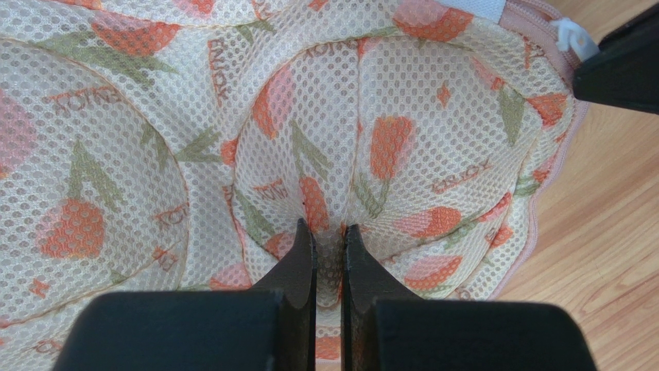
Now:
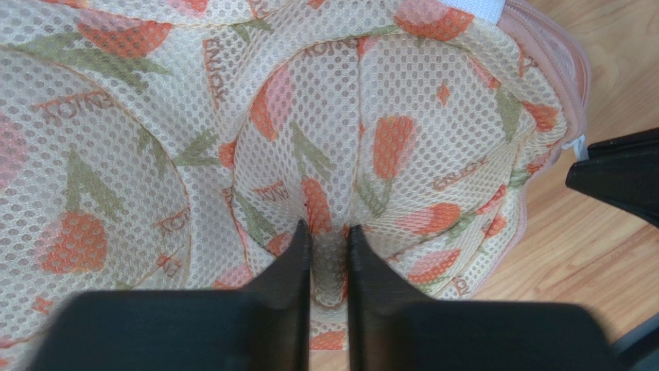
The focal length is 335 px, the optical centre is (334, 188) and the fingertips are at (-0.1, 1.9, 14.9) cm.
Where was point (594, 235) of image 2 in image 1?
[645, 252]
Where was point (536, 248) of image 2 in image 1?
[578, 267]
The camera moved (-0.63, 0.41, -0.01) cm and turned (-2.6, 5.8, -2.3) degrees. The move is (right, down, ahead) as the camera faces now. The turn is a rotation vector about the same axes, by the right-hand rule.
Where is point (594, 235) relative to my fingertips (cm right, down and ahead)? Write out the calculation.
Same point in image 1: (645, 252)
Lens distortion: small
Without the rotation = (645, 252) rotated by (2.6, -5.8, 2.3) degrees = (583, 243)
Parallax in x = 583 - 594 = -11 px
Pixels from centre = 583 - 334 = 249 px
Depth = (focal length * move right - pixels from centre * move ahead) / parallax = (335 * (-0.63) - 249 * (-0.01)) / (-11) = (-211.05 - (-2.49)) / (-11) = -208.56 / (-11) = 19.0 cm
Right of the camera ≈ 15.0 cm
Down from the camera ≈ 2.7 cm
Offset = (right, down, depth) - fingertips = (15.0, 2.7, 19.0) - (-0.1, 1.9, 14.9) = (15.1, 0.8, 4.1) cm
Between the fingers? no
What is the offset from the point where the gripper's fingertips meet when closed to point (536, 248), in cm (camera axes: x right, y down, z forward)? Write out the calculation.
Same point in image 1: (578, 267)
Lens distortion: small
Without the rotation = (578, 267) rotated by (2.6, -5.8, 2.3) degrees = (525, 255)
Parallax in x = 525 - 536 = -11 px
Pixels from centre = 525 - 334 = 191 px
Depth = (focal length * move right - pixels from centre * move ahead) / parallax = (335 * (-0.63) - 191 * (-0.01)) / (-11) = (-211.05 - (-1.91)) / (-11) = -209.14 / (-11) = 19.0 cm
Right of the camera = (x - centre x) * depth / focal length = (536 - 334) * 19.0 / 335 = 11.5 cm
Down from the camera = (y - centre y) * depth / focal length = (248 - 188) * 19.0 / 335 = 3.4 cm
Offset = (right, down, depth) - fingertips = (11.5, 3.4, 19.0) - (-0.1, 1.9, 14.9) = (11.6, 1.5, 4.1) cm
Between the fingers? no
